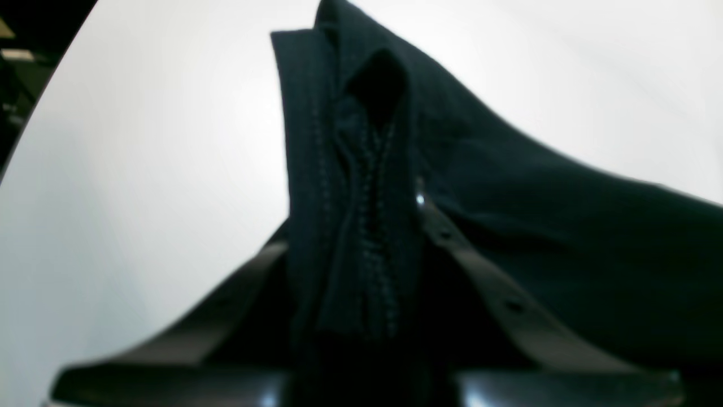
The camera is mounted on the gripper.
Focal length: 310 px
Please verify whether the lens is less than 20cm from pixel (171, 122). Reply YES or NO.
NO
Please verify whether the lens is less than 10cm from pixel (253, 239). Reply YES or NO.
NO
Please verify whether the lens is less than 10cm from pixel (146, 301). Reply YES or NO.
NO
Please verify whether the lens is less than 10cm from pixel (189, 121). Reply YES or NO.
NO
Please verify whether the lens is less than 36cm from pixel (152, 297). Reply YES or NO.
YES
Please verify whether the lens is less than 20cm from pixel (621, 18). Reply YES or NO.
NO
